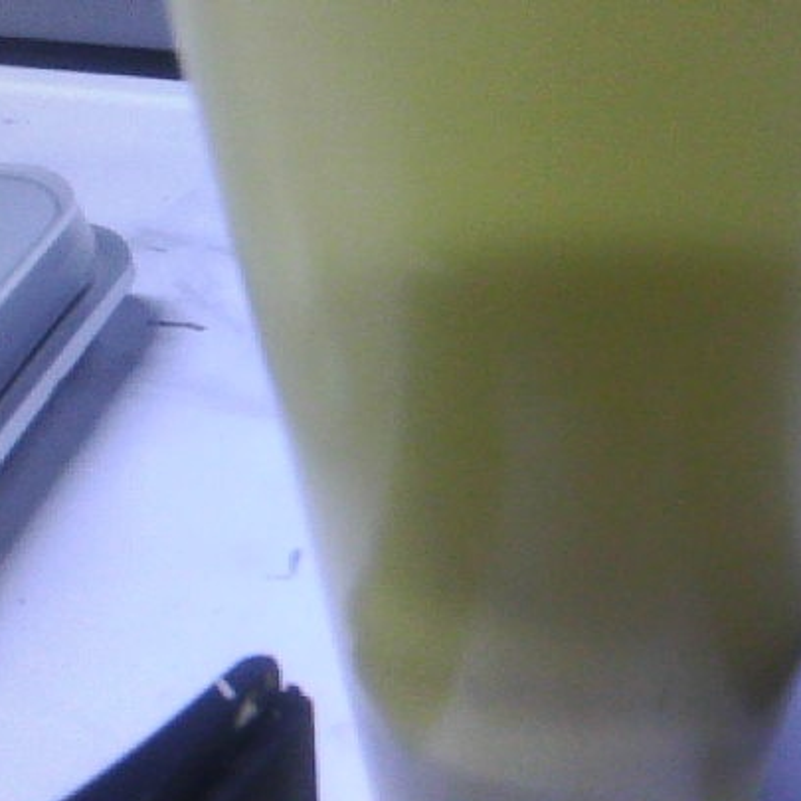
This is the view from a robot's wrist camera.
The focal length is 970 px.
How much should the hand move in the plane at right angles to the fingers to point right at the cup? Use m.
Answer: right: 0.001 m, then up: 0.059 m
